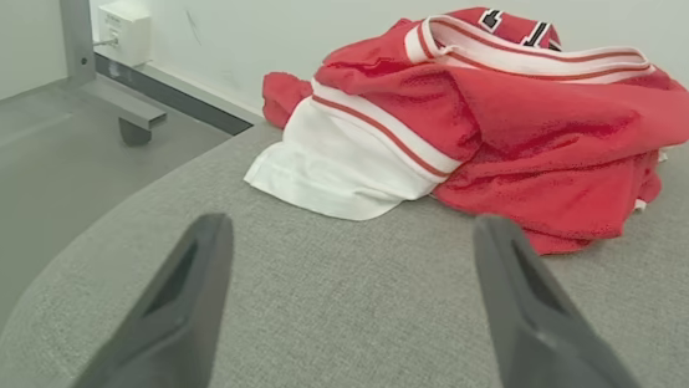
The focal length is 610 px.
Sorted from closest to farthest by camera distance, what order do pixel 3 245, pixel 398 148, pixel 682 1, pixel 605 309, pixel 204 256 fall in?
pixel 204 256 < pixel 605 309 < pixel 398 148 < pixel 682 1 < pixel 3 245

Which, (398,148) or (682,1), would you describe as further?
(682,1)

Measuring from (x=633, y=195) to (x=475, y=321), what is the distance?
0.399 feet

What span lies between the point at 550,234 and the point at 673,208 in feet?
0.376

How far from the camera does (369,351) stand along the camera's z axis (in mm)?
275

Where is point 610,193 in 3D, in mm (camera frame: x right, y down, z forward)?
(142, 0, 322)

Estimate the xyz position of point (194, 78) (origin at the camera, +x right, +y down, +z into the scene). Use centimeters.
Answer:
(-26.2, -20.2, 105.1)

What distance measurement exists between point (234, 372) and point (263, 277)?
5.6 centimetres

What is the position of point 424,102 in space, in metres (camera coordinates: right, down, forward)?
(0.045, -0.051, 0.336)

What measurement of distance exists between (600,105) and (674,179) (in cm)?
13.8

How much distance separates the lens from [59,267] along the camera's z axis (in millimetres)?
316

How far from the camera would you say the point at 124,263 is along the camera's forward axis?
31.6 cm

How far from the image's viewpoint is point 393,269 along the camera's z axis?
31.4 centimetres

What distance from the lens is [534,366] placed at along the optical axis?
3.13 inches

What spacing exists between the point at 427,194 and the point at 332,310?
9.8 cm

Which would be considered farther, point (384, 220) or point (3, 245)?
point (3, 245)

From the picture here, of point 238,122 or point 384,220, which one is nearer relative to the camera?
point 384,220

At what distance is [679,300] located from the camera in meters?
0.311

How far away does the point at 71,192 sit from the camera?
855 millimetres

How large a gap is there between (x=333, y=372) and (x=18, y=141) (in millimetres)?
871

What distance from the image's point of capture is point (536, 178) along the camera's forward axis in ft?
1.069

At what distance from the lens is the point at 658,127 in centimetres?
32.9

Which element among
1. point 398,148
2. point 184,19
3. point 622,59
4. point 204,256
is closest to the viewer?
point 204,256
